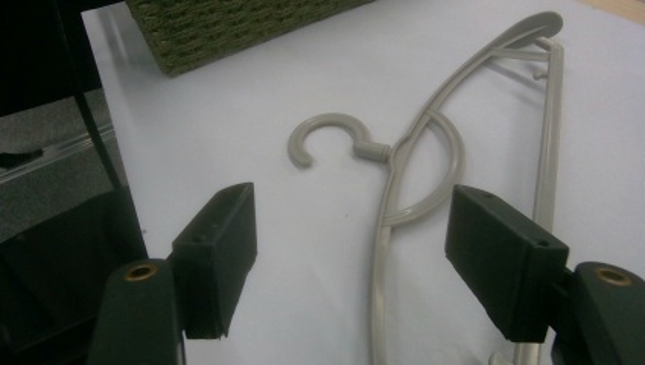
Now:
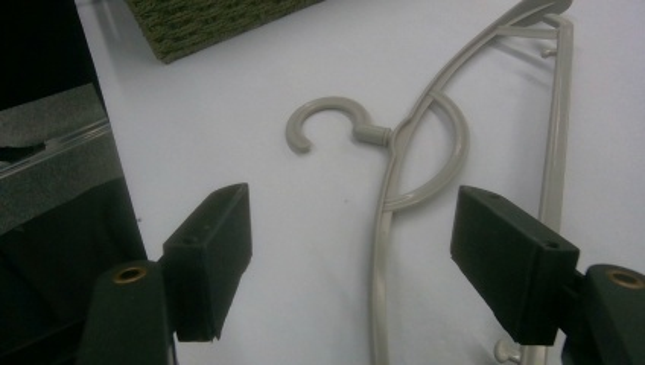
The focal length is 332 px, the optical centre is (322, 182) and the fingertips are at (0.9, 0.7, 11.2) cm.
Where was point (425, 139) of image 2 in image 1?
[422, 156]
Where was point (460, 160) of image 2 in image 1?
[456, 177]
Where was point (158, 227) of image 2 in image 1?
[163, 238]
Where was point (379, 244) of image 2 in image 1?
[378, 258]
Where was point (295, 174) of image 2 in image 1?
[297, 188]
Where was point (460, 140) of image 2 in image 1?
[456, 158]
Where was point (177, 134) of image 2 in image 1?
[181, 146]
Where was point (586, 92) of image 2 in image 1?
[576, 112]
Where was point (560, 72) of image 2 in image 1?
[551, 94]
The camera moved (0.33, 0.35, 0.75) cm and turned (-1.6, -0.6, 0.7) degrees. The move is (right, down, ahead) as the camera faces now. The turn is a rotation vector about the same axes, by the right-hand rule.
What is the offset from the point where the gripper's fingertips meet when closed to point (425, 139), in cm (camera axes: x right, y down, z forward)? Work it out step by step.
Same point in image 1: (422, 156)
Lens distortion: small
With the camera's turn undone = (422, 156) rotated by (1.6, 0.6, -0.7) degrees = (426, 145)
Shift in y = 145 - 139 = 6 px, too small to triangulate
Estimated depth: about 24.4 cm
Right of the camera = (x - centre x) * depth / focal length = (425 - 322) * 24.4 / 332 = 7.6 cm
Down from the camera = (y - centre y) * depth / focal length = (139 - 182) * 24.4 / 332 = -3.2 cm
From the fingertips = (right, down, depth) - fingertips = (7.6, -3.2, 24.4) - (0.9, 0.7, 11.2) = (6.7, -3.9, 13.2) cm
Between the fingers? no
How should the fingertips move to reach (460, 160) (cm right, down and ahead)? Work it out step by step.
Same point in image 1: (456, 177)
Lens distortion: small
With the camera's turn undone = (456, 177) rotated by (1.6, 0.6, -0.7) degrees = (460, 166)
Shift in y = 166 - 160 = 6 px, too small to triangulate
Estimated depth: about 22.2 cm
Right of the camera = (x - centre x) * depth / focal length = (460 - 322) * 22.2 / 332 = 9.2 cm
Down from the camera = (y - centre y) * depth / focal length = (160 - 182) * 22.2 / 332 = -1.5 cm
From the fingertips = (right, down, depth) - fingertips = (9.2, -1.5, 22.2) - (0.9, 0.7, 11.2) = (8.3, -2.2, 11.0) cm
Between the fingers? no
